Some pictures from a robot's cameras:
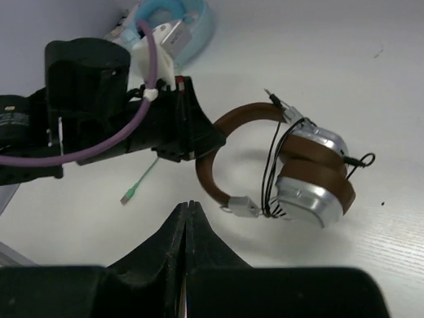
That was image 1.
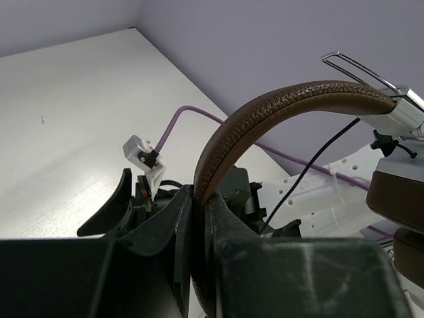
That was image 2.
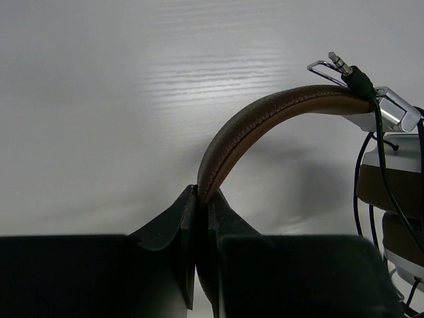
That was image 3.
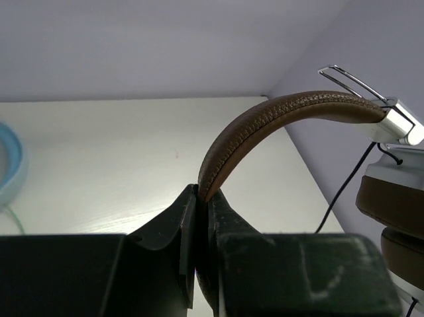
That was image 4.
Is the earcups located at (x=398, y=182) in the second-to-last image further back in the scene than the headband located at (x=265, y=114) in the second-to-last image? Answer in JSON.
{"estimate": true}

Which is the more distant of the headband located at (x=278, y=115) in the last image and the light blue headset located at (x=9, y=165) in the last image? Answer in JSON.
{"estimate": "light blue headset"}

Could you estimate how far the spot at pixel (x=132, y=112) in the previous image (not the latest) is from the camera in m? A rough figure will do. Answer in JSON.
{"estimate_m": 0.20}

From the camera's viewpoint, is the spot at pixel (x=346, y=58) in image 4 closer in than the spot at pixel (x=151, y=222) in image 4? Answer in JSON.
{"estimate": false}

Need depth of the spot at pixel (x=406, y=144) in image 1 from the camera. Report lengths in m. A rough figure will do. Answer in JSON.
{"estimate_m": 0.42}

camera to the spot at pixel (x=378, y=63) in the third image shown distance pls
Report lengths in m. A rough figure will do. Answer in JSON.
{"estimate_m": 0.25}

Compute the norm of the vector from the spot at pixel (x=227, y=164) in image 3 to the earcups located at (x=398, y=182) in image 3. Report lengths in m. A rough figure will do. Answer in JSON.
{"estimate_m": 0.10}

